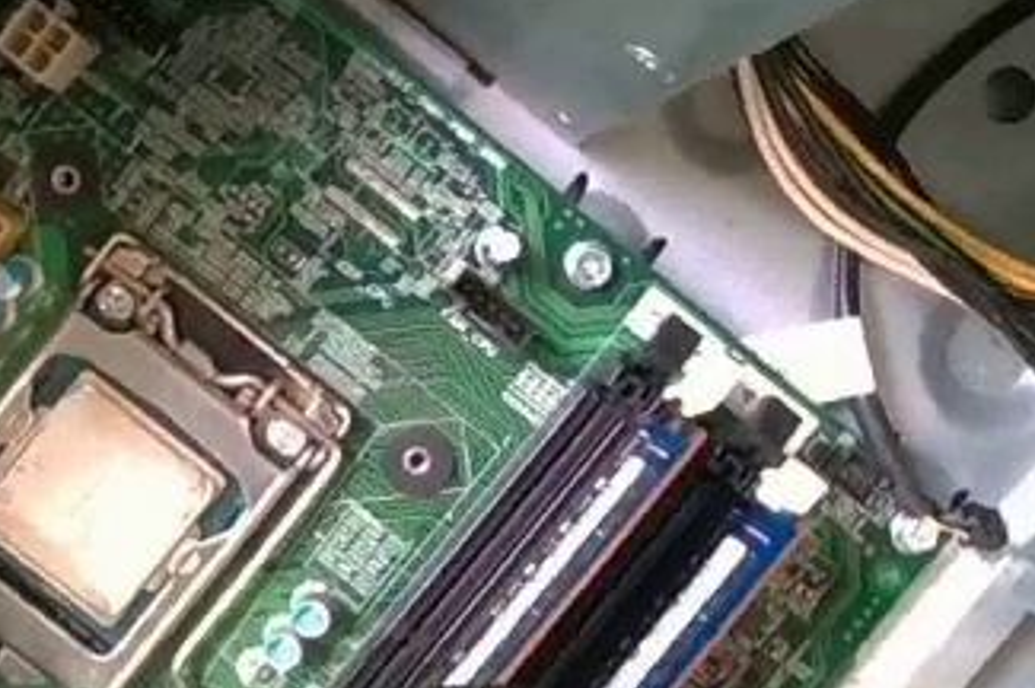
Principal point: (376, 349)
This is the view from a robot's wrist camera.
Query: so where's the CPU socket relative to the camera? x, y, z please, in mm, axes x right, y down, z forward.
Result: [-37, 17, 207]
